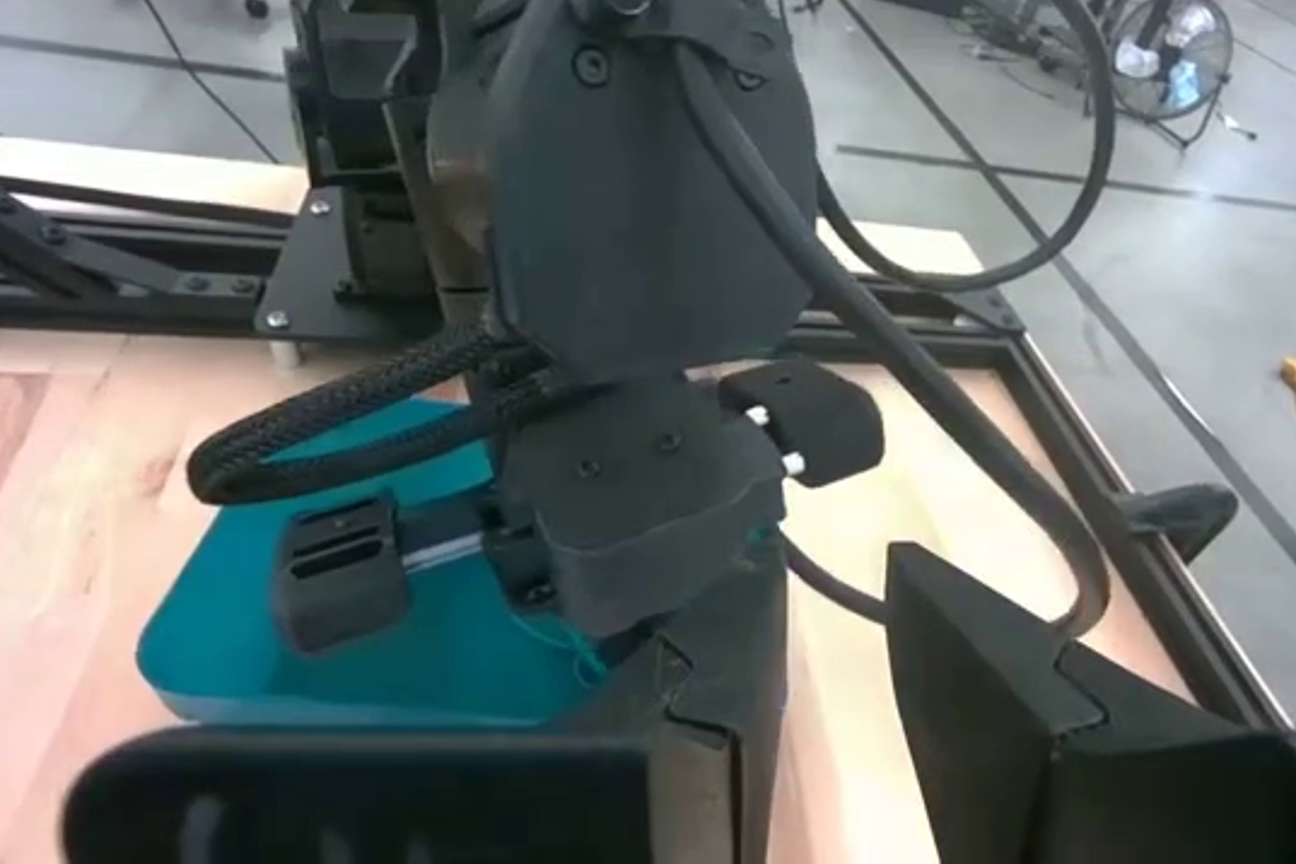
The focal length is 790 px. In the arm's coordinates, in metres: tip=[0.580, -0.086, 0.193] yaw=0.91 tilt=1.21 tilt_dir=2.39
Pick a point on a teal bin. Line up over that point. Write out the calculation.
Teal bin: at (466, 667)
Going straight down, the gripper lands: below the picture
Gap right in the picture ~ -0.078 m
Gap up in the picture ~ 0.092 m
Picture right, in the arm's axes = (cos(yaw), sin(yaw)) = (cos(0.91), sin(0.91)) = (0.614, 0.790)
Picture up, in the arm's axes = (-sin(yaw), cos(yaw)) = (-0.790, 0.614)
Move = gap right * picture right + gap up * picture up = -0.078 * (0.614, 0.790) + 0.092 * (-0.790, 0.614) = (-0.121, -0.005) m
New position = tip + move = (0.580, -0.086) + (-0.121, -0.005) = (0.459, -0.091) m
Length of the move = sqrt((-0.121)**2 + (-0.005)**2) = 0.121 m
Lined up before moving (within 0.02 m)? 0.121 >= 0.02, so no
